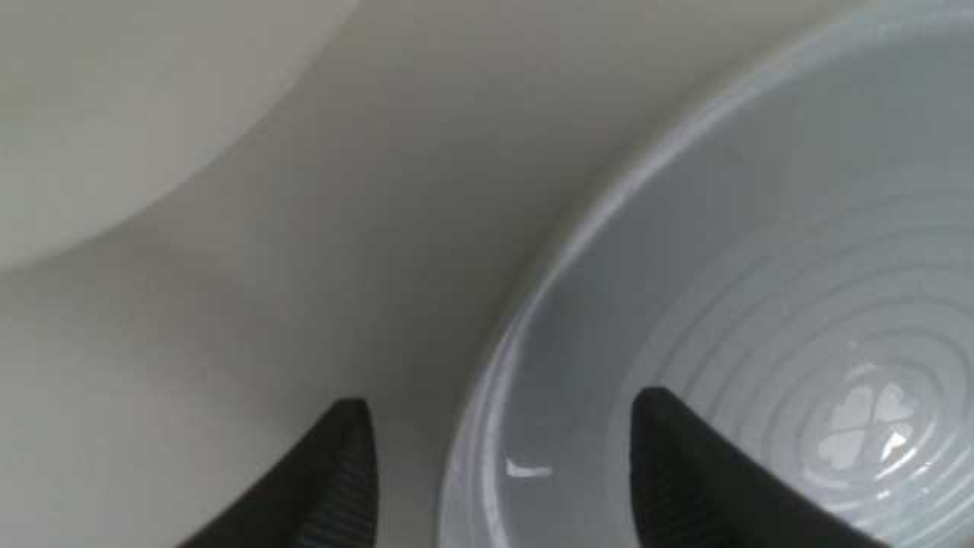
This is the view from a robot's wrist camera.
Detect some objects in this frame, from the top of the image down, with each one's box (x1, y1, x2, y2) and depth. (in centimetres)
1. white round object: [0, 0, 356, 268]; 9.7 cm
2. white round object: [440, 2, 974, 548]; 12.4 cm

